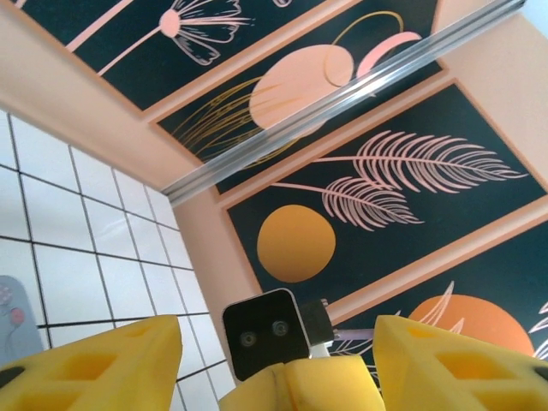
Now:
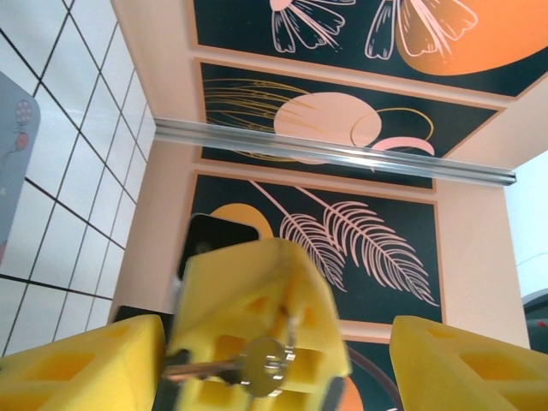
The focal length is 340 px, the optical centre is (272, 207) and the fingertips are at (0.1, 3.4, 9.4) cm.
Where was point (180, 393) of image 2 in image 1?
out of view
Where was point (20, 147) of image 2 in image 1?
[19, 322]
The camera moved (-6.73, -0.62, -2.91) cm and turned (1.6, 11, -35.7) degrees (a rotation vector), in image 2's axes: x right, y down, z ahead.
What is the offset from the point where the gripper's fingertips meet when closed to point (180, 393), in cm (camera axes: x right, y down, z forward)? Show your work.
In image 1: out of view, so can't triangulate
Depth by eye ≈ 8.7 cm
Right of the camera = (x - centre x) · depth / focal length = (180 - 272) · 8.7 / 340 = -2.4 cm
Down from the camera = (y - centre y) · depth / focal length = (393 - 207) · 8.7 / 340 = 4.8 cm
From the fingertips = (right, down, depth) - fingertips = (-2.4, 4.8, 8.7) - (0.1, 3.4, 9.4) = (-2.5, 1.4, -0.7) cm
Between the fingers? maybe
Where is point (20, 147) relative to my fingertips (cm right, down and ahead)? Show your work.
In image 1: (19, 322)
Lens distortion: small
With the camera's turn undone = (19, 322) rotated by (-1.6, -11, 35.7) degrees = (-128, 129)
Disparity in x = -128 - 20 = -148 px
Pixels from centre = -128 - 272 = -400 px
Depth = (focal length · move right - pixels from centre · move ahead) / disparity = (340 · (-6.73) - (-400) · (-2.91)) / (-148) = (-2288.2 - 1164) / (-148) = -3452.2 / (-148) = 23.3 cm
Right of the camera ≈ -17.5 cm
Down from the camera ≈ -4.2 cm
From the fingertips = (right, down, depth) - fingertips = (-17.5, -4.2, 23.3) - (0.1, 3.4, 9.4) = (-17.6, -7.6, 13.9) cm
Between the fingers? no
